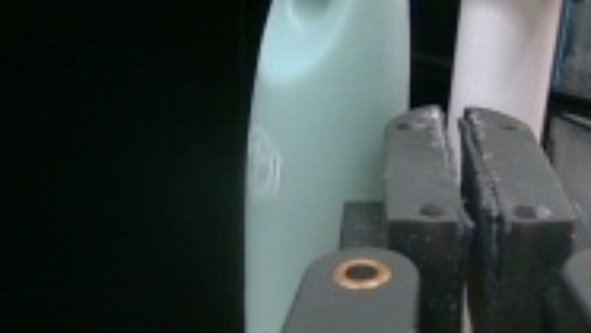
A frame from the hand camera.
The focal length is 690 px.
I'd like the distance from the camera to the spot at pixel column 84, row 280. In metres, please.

Depth: 1.341 metres.

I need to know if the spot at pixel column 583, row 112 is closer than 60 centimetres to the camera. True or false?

False

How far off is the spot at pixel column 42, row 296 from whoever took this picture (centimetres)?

Maybe 130.2 centimetres.

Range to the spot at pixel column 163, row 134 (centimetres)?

Around 133.8 centimetres.

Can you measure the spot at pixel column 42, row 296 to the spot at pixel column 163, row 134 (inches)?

It's about 13.8 inches.

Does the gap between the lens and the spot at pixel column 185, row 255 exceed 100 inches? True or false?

False

